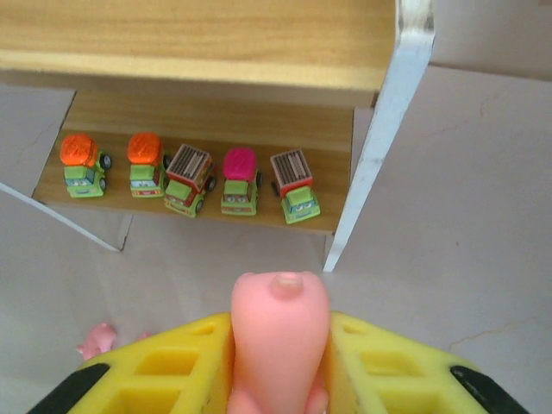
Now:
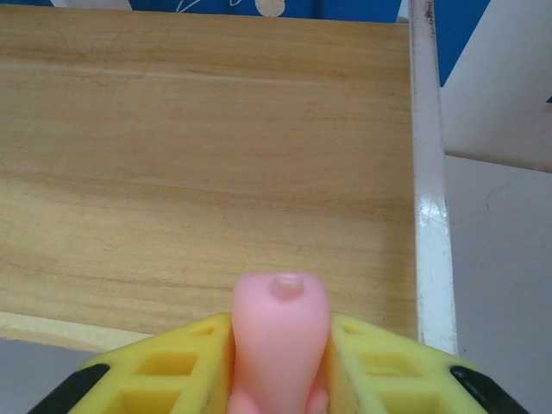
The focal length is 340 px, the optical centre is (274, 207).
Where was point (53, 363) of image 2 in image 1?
[57, 267]
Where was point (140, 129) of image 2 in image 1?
out of view
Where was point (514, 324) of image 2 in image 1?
[506, 219]
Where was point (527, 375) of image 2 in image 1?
[517, 263]
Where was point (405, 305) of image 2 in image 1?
[387, 21]
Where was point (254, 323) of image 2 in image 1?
moved
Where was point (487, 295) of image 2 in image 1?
[481, 193]
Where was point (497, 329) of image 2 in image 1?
[489, 224]
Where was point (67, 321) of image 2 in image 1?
[61, 51]
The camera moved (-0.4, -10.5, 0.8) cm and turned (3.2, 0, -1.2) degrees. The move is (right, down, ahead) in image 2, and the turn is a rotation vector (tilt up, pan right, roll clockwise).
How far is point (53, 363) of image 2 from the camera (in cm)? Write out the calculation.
Match in image 1: (57, 267)
Lens distortion: small
With the camera's turn undone = (57, 267) rotated by (-3.2, 0, 1.2) degrees = (53, 282)
Shift in y = 282 - 363 = -81 px
Pixels from centre = 282 - 207 = 75 px
Depth = (focal length * move down - pixels from centre * move ahead) / shift = (340 * (-10.5) - 75 * 0.8) / (-81) = (-3570 - 60) / (-81) = -3630 / (-81) = 44.8 cm
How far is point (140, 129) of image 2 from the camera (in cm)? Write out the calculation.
Match in image 1: out of view, so can't triangulate
Depth: about 17.5 cm
